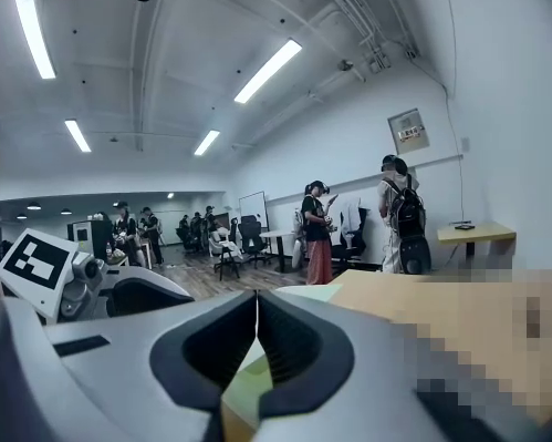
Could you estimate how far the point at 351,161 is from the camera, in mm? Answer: Roughly 2609 millimetres.
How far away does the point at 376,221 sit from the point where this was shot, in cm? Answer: Roughly 249.5 centimetres.
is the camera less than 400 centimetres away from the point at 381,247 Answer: Yes.
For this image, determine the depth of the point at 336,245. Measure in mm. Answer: Roughly 2877 millimetres.
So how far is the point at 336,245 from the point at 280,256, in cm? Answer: Roughly 114.2 centimetres.
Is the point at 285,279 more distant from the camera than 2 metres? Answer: Yes.
